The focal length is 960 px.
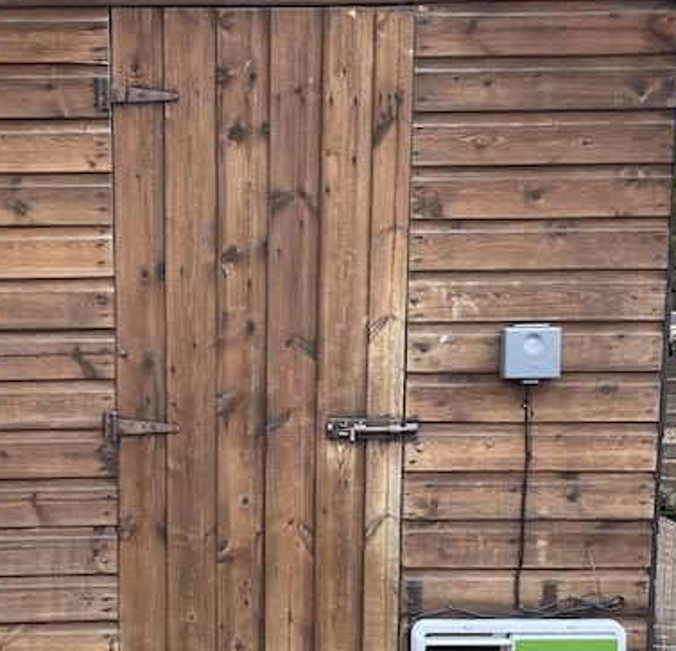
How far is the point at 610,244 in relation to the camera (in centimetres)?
311

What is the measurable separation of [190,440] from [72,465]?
1.29 ft

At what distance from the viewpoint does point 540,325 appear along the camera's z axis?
3.08 meters

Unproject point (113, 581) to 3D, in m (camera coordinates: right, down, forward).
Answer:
(-0.73, 0.83, 3.06)

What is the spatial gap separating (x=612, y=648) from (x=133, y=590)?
154 centimetres

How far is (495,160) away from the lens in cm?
307

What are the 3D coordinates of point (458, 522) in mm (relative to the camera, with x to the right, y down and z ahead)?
(387, 639, 3137)

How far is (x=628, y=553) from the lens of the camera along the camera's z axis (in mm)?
3188

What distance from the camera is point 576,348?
3.13 metres

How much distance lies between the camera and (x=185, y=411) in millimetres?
3042

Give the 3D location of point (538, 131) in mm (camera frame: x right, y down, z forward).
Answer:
(617, -597, 3071)

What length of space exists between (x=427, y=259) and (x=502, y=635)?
122 cm

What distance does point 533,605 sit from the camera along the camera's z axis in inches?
124

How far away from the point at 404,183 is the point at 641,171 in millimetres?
735

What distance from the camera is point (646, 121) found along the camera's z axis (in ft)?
10.2

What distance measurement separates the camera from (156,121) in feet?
9.78

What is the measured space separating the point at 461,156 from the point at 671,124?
652 mm

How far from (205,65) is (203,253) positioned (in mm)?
576
